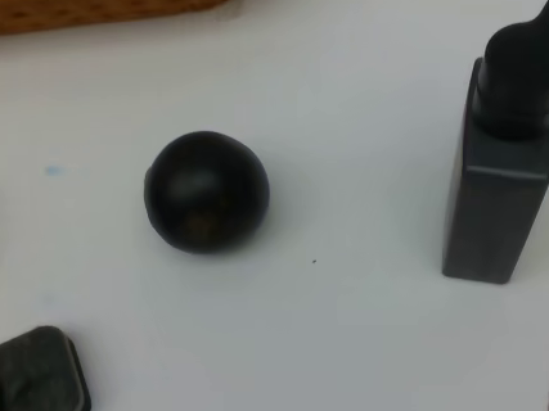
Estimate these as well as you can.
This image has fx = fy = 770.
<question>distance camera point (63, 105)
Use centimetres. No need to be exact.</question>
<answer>47 cm.</answer>
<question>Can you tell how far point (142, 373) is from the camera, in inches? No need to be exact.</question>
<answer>15 in.</answer>
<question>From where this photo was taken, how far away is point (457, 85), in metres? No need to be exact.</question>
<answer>0.45 m.</answer>
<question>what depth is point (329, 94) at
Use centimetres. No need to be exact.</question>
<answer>46 cm.</answer>
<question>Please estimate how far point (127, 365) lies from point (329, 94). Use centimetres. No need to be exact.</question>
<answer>19 cm.</answer>
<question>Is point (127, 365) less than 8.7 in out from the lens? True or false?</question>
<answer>False.</answer>
